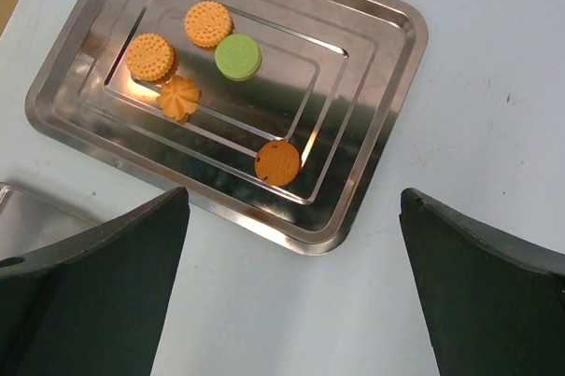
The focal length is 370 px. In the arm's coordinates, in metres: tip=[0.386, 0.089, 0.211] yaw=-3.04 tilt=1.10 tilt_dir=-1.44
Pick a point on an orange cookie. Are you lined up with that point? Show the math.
Orange cookie: pixel (277, 163)
Where the gripper would land if lowered straight down: (308, 217)
Offset right in the image ≈ -0.028 m
Offset up in the image ≈ 0.049 m
Image right, in the arm's axes = (cos(yaw), sin(yaw)) = (cos(-3.04), sin(-3.04)) = (-0.995, -0.101)
Image up, in the arm's axes = (-sin(yaw), cos(yaw)) = (0.101, -0.995)
Move = offset right · image right + offset up · image up = -0.028 · (-0.995, -0.101) + 0.049 · (0.101, -0.995) = (0.033, -0.046) m
Target = tip + move = (0.386, 0.089) + (0.033, -0.046) = (0.419, 0.043) m
Length of the move = √(0.033² + (-0.046)²) = 0.057 m
Lined up (within 0.02 m)? 0.057 ≥ 0.02, so no
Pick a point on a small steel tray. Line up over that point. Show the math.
Small steel tray: pixel (344, 45)
Where the gripper would land if lowered straight down: (308, 217)
Offset right in the image ≈ 0.037 m
Offset up in the image ≈ 0.167 m
Image right, in the arm's axes = (cos(yaw), sin(yaw)) = (cos(-3.04), sin(-3.04)) = (-0.995, -0.101)
Image up, in the arm's axes = (-sin(yaw), cos(yaw)) = (0.101, -0.995)
Move = offset right · image right + offset up · image up = 0.037 · (-0.995, -0.101) + 0.167 · (0.101, -0.995) = (-0.020, -0.170) m
Target = tip + move = (0.386, 0.089) + (-0.020, -0.170) = (0.366, -0.081) m
Length of the move = √((-0.020)² + (-0.170)²) = 0.171 m
Lined up before the move (within 0.02 m)? 0.171 ≥ 0.02, so no
